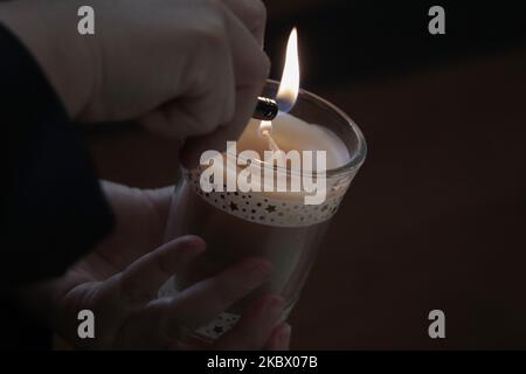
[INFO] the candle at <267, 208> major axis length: 4 inches
